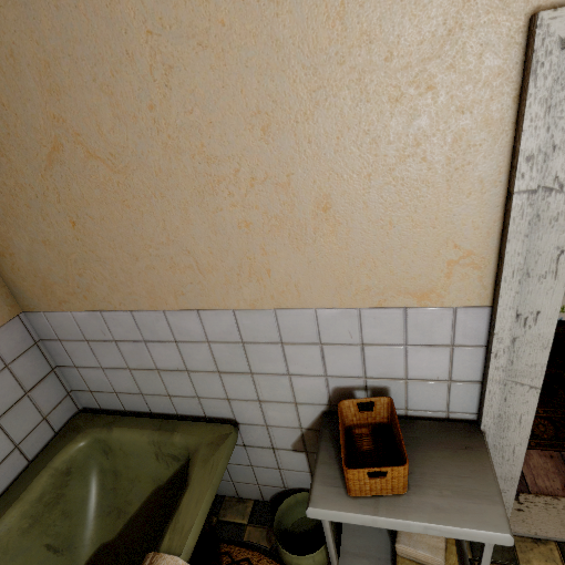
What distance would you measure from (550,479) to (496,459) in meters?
0.83

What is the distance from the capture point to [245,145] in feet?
3.82

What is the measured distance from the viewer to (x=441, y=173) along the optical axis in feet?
3.47

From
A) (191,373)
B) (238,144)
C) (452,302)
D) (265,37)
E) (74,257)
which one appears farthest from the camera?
(191,373)

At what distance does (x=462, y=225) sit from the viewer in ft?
3.67

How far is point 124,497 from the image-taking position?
6.51ft

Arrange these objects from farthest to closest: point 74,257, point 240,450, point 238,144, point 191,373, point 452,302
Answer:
point 240,450 → point 191,373 → point 74,257 → point 452,302 → point 238,144

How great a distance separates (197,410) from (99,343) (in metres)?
0.62

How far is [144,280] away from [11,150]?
0.68 meters

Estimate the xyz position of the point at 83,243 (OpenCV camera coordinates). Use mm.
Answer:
(-840, -167, 1544)

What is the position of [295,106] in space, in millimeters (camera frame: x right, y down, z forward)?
(41, -529, 1069)

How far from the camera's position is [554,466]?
6.86ft

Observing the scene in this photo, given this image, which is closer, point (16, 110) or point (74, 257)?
point (16, 110)

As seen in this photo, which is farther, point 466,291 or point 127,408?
point 127,408

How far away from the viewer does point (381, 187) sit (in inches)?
44.2

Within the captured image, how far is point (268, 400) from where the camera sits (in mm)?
1769

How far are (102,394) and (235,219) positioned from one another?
145 centimetres

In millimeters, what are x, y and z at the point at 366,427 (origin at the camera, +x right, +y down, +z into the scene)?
(366, 628, 1525)

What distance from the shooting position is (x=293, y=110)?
1.07 meters

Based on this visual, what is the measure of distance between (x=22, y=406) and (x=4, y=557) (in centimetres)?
64

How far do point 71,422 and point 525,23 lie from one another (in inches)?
103

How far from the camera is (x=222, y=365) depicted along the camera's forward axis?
172 cm

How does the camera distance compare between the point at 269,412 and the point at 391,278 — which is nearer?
the point at 391,278
